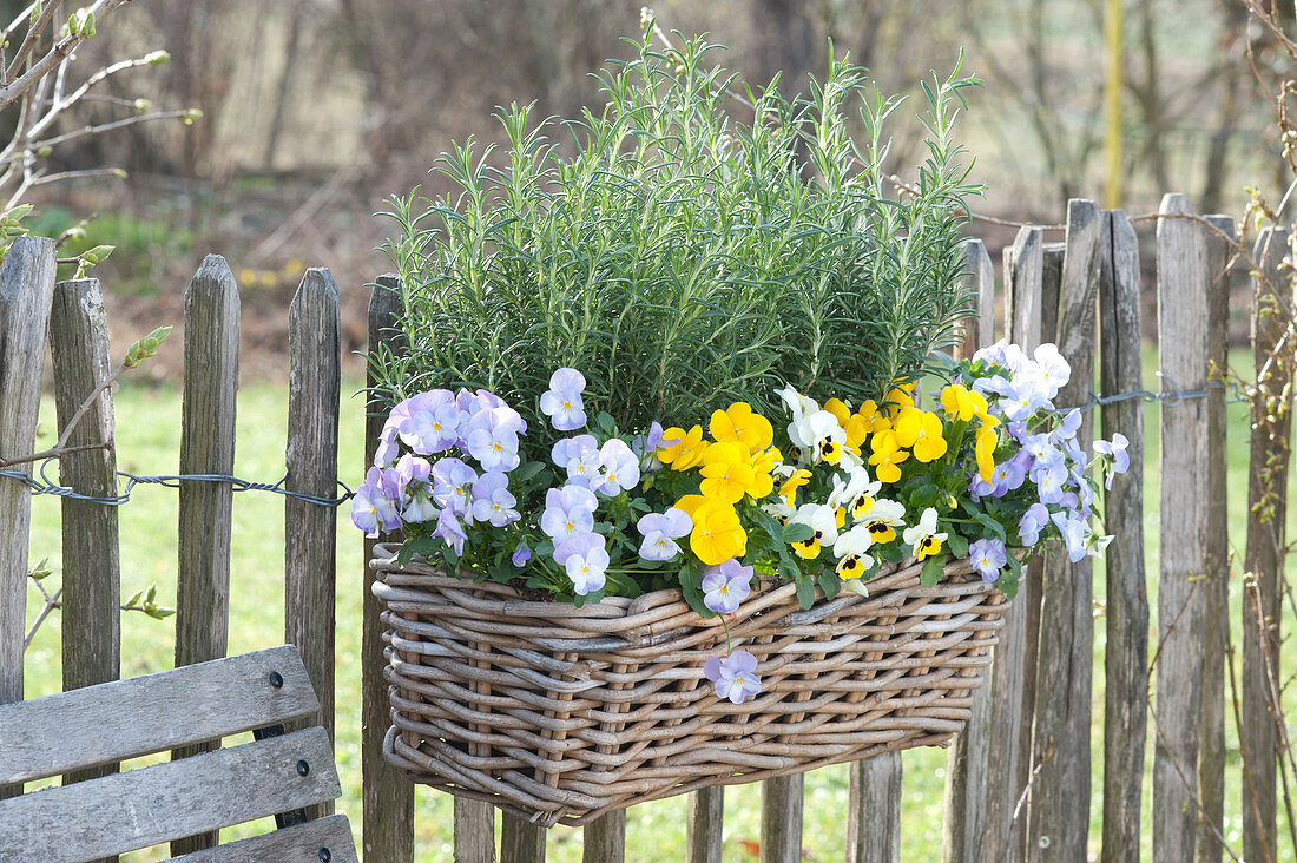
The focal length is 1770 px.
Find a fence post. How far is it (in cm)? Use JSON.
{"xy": [1179, 527], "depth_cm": 187.1}
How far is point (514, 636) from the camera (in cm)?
130.6
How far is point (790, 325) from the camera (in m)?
1.402
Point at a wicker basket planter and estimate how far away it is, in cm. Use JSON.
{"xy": [657, 696], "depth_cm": 131.8}
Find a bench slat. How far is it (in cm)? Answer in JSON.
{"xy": [287, 845], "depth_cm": 144.1}
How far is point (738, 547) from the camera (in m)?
1.281
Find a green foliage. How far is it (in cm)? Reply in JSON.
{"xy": [686, 246], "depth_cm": 134.0}
